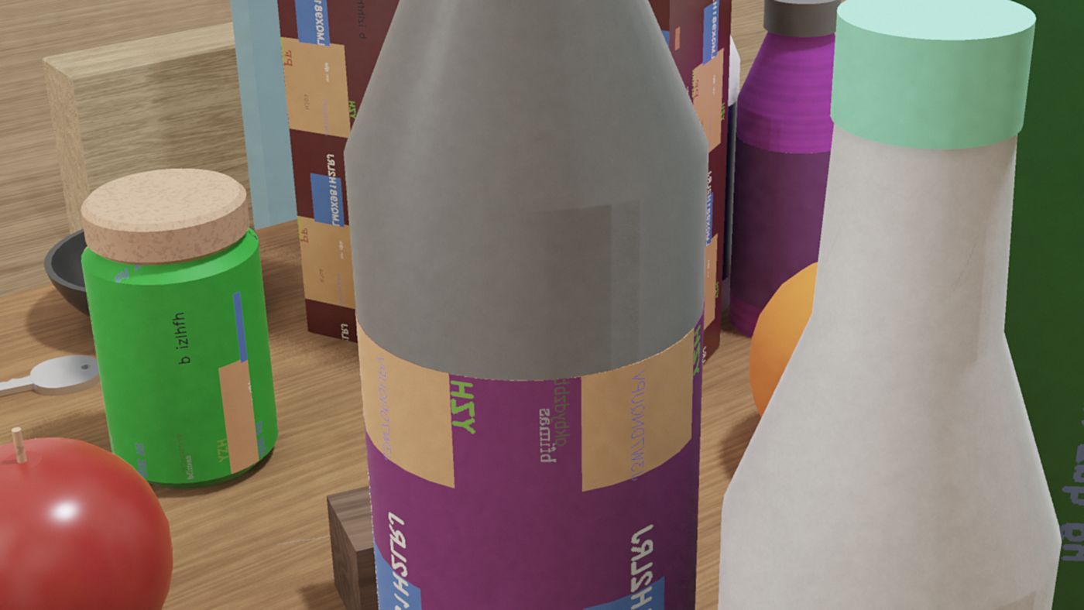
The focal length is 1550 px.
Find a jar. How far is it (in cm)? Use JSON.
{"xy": [180, 326], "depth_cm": 51.9}
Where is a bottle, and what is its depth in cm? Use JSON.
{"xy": [781, 154], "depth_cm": 61.0}
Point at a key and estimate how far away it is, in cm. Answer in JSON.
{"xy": [57, 377], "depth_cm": 62.3}
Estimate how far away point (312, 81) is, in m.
0.609
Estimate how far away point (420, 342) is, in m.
0.309
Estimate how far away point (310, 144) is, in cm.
62.1
